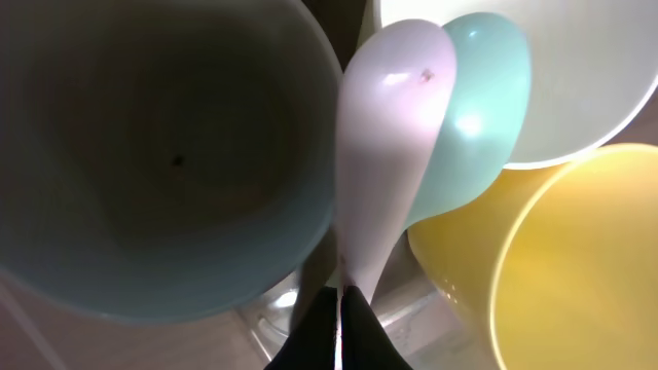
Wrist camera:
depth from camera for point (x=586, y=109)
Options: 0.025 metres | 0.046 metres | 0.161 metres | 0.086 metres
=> 0.086 metres
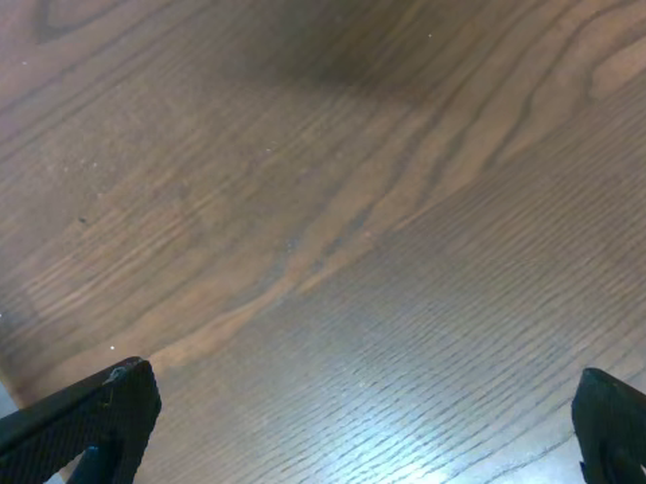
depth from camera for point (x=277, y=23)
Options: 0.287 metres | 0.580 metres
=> 0.287 metres
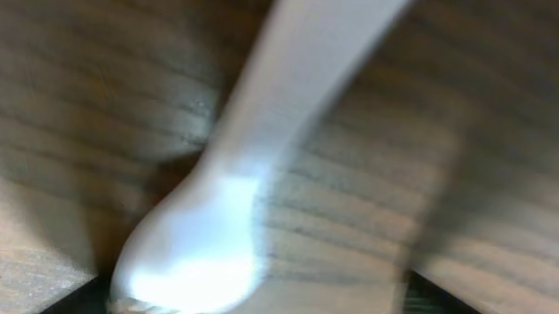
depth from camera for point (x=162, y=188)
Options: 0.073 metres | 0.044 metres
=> 0.073 metres
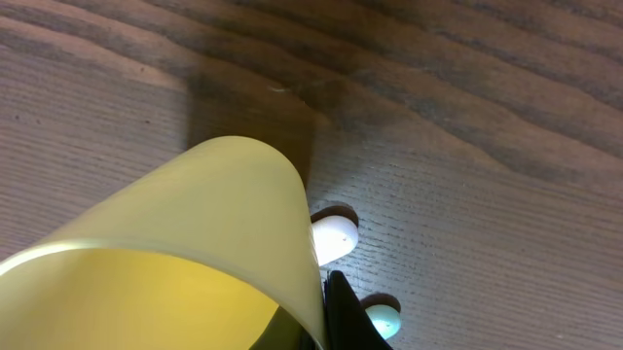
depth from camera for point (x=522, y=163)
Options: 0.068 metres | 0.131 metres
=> 0.131 metres
